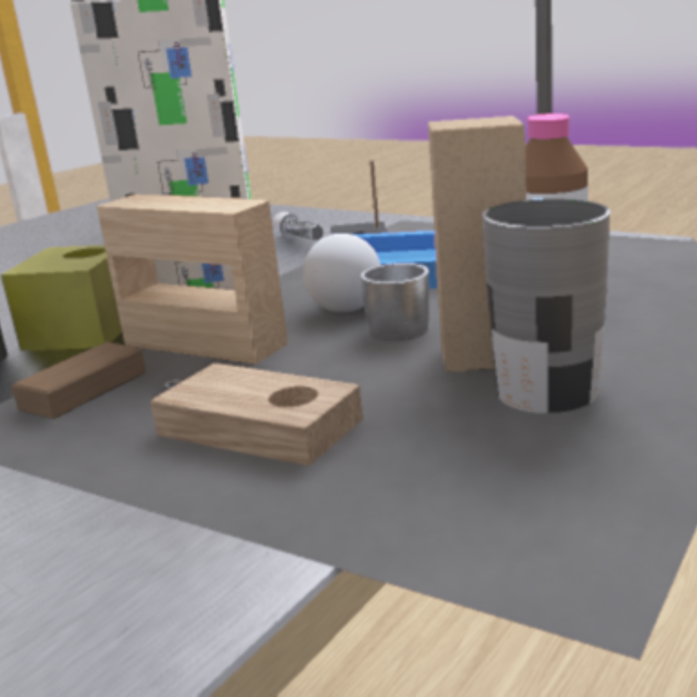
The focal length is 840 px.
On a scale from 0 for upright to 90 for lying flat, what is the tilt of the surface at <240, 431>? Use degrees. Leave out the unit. 0
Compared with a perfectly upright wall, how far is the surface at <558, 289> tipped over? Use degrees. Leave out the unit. 2
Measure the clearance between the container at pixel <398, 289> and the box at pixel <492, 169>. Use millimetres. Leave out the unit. 26
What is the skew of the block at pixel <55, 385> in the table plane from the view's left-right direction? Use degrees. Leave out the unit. 56
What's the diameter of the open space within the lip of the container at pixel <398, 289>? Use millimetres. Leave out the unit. 41
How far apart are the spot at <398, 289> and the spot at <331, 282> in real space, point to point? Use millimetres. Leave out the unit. 65
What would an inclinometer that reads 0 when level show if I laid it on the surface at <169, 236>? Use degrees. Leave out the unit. 90
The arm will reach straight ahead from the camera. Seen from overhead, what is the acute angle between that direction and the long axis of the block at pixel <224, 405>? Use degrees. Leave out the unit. 57
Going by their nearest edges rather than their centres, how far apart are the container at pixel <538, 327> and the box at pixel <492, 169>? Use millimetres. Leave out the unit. 4
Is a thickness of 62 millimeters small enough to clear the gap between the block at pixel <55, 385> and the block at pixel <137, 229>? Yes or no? No
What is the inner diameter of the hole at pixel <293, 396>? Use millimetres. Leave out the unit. 26
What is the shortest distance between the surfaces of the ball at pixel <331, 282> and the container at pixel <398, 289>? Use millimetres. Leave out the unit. 13
